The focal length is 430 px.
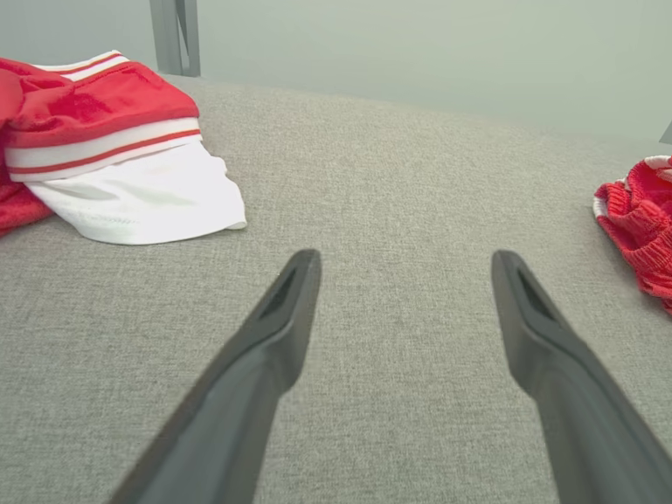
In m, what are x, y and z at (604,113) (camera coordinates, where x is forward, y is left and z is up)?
(0.754, -0.513, 0.265)

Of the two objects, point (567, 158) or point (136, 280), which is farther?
point (567, 158)

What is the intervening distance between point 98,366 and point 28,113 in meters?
0.12

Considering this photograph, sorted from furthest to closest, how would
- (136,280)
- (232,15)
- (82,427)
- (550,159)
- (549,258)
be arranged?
1. (232,15)
2. (550,159)
3. (549,258)
4. (136,280)
5. (82,427)

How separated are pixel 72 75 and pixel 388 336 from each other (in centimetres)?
26.5

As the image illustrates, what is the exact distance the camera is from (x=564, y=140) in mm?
433

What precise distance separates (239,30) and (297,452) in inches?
26.06

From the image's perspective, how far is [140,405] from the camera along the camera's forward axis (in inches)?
7.04

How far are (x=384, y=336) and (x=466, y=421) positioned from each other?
53mm

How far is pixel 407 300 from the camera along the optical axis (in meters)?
0.22

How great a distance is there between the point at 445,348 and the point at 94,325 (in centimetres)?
15.8

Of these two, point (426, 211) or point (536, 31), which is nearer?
point (426, 211)

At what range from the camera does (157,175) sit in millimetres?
242

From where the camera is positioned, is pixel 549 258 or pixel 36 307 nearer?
pixel 36 307

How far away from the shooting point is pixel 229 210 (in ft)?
0.79

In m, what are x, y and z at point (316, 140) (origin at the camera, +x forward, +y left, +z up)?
(0.334, 0.014, 0.087)

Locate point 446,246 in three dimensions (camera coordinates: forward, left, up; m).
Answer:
(0.255, -0.067, 0.003)

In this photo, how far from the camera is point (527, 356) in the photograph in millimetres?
74

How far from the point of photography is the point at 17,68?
26.9 cm

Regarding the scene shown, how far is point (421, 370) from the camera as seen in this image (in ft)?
0.65

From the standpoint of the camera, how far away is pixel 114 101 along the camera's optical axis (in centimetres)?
27.4

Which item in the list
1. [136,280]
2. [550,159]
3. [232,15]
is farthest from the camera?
[232,15]

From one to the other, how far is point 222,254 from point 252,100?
20.9 cm
